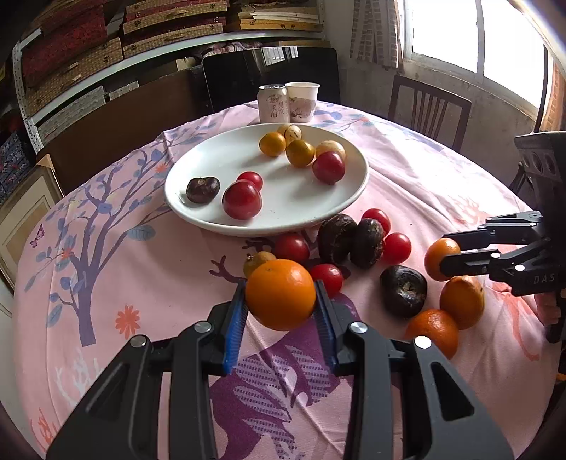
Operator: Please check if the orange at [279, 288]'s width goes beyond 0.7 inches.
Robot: Yes
